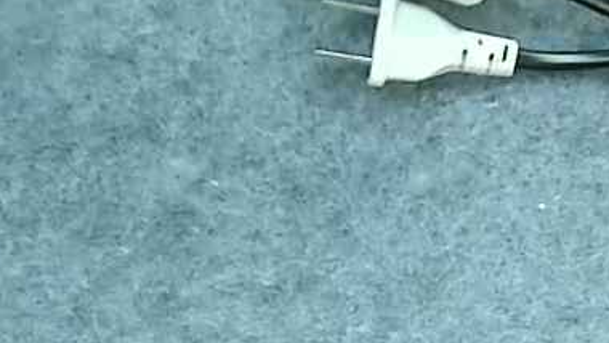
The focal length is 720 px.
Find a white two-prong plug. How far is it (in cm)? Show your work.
Position in the image: (417, 45)
Opposite edges: (414, 4), (420, 81)
Size in the image = √((420 - 414)² + (81 - 4)²) = 77 px
Physical size ≈ 1.9 cm
Depth = focal length × physical size / size in the image = 720 × 1.9 / 77 = 17.8 cm
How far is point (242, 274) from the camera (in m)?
0.216
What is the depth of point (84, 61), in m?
0.197
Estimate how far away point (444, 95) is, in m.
0.200
